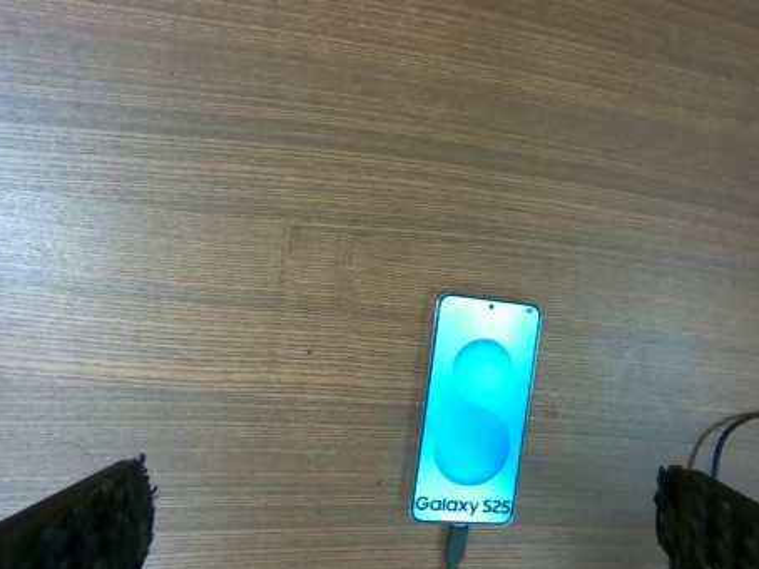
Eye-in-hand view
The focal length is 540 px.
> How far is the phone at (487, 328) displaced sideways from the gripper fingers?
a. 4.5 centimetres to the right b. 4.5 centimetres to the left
a. 4.5 centimetres to the right
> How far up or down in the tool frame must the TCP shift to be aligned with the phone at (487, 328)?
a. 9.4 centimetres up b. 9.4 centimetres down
b. 9.4 centimetres down
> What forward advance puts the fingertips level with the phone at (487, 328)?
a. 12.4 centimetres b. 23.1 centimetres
b. 23.1 centimetres
